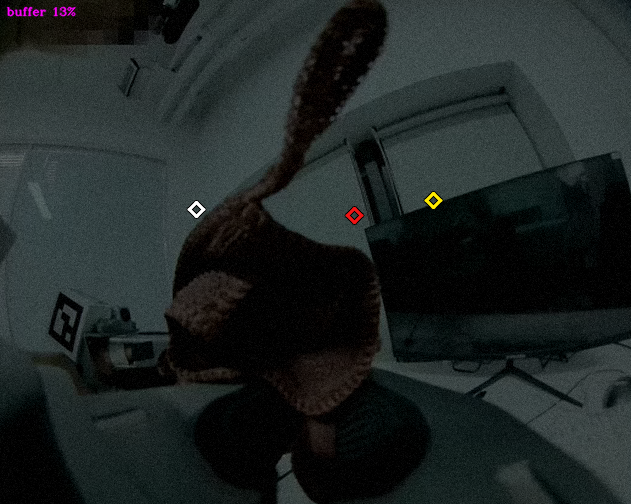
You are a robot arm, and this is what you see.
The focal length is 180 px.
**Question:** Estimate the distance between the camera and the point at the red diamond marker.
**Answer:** 85.8 cm

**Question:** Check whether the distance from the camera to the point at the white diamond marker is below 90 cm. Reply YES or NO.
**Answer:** NO

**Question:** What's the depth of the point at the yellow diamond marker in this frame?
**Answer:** 70.8 cm

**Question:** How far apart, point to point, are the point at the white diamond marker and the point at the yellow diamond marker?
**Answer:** 170.2 cm

